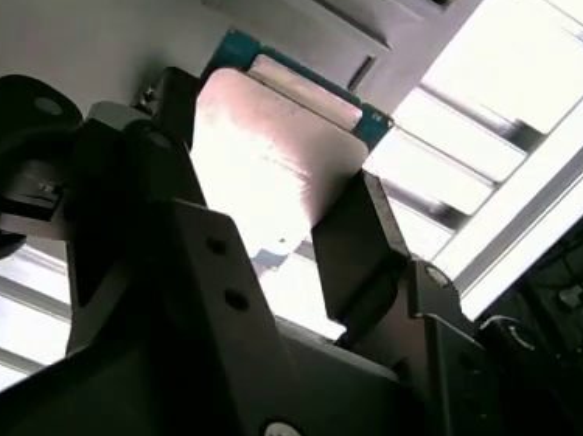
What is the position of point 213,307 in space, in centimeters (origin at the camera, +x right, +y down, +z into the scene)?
(-1.0, 1.1, 7.8)

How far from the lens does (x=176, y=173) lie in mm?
106

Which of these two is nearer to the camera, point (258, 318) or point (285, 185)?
point (258, 318)

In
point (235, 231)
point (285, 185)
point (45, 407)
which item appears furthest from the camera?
point (285, 185)

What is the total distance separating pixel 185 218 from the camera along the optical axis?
0.09 meters

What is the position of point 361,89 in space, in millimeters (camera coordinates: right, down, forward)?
(21, -40, 190)

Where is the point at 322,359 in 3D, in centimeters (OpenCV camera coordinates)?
(0.4, 2.0, 9.0)

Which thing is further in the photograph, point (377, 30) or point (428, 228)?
point (428, 228)

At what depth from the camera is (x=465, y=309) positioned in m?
0.27

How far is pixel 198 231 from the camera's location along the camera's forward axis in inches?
3.53

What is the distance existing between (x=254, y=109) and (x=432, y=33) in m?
0.08

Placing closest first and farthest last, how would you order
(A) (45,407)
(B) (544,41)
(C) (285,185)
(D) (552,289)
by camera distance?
(A) (45,407), (C) (285,185), (B) (544,41), (D) (552,289)

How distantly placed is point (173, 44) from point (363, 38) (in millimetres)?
59

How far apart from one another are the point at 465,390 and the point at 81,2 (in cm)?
15.4

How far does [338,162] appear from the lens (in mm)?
151

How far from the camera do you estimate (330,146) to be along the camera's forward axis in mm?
149

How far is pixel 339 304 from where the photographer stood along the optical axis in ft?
0.47

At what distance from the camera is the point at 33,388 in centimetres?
6.5

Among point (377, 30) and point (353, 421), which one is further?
point (377, 30)

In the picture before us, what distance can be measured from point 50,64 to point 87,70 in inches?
0.48

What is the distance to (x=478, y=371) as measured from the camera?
0.10 metres

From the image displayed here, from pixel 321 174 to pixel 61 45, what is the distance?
3.82 inches

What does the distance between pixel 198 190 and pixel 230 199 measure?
0.157ft
